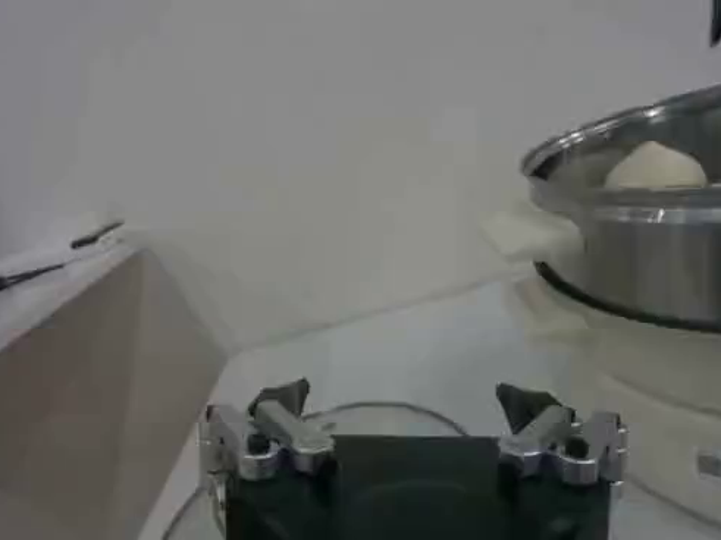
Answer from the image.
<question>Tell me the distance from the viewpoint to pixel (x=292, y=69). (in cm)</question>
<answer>60.0 centimetres</answer>
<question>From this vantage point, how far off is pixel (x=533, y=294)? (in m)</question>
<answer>0.348 metres</answer>
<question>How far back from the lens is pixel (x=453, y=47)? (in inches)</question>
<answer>23.1 inches</answer>
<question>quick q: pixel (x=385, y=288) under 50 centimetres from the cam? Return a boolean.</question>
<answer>false</answer>
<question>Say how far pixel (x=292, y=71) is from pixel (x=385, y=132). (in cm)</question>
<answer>13.6 centimetres</answer>
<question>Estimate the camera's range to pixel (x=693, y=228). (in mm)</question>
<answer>219 millimetres</answer>
